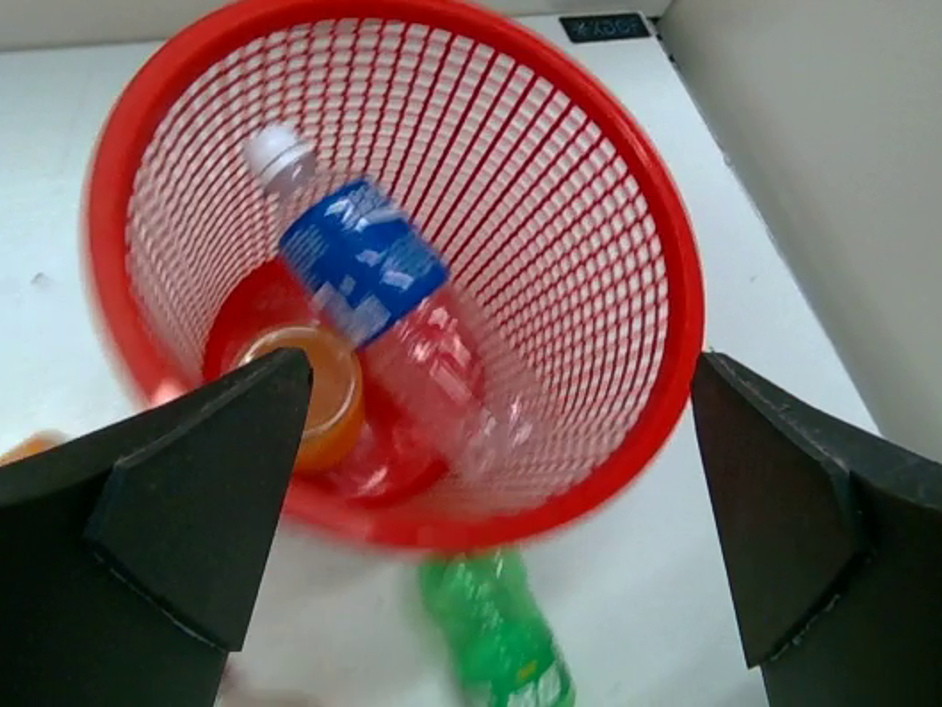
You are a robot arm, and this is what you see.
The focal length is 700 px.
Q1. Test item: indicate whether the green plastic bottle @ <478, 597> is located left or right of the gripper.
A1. left

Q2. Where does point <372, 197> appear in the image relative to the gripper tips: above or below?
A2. above

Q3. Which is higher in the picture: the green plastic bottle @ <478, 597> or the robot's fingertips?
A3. the robot's fingertips

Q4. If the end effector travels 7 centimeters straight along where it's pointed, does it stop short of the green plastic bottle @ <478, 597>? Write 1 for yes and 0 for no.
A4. 0

